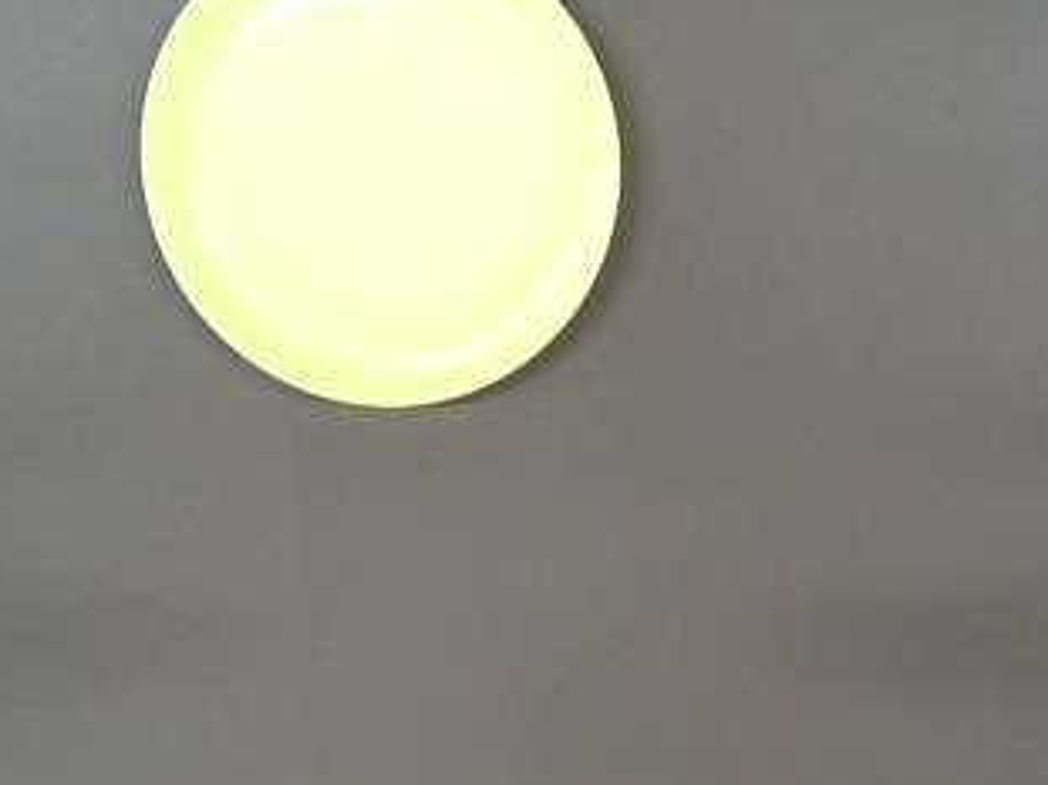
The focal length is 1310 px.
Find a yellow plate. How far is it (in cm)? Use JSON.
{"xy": [382, 119], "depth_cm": 50.8}
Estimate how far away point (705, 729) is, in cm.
58.3
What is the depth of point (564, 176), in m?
0.509
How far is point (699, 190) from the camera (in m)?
0.516
